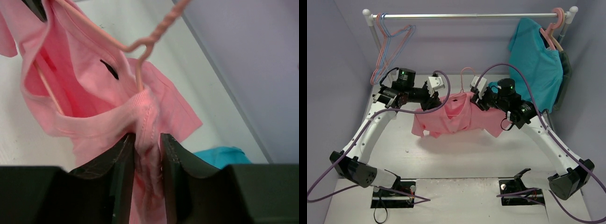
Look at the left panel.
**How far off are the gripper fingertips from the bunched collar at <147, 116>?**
About 3.2 centimetres straight-line.

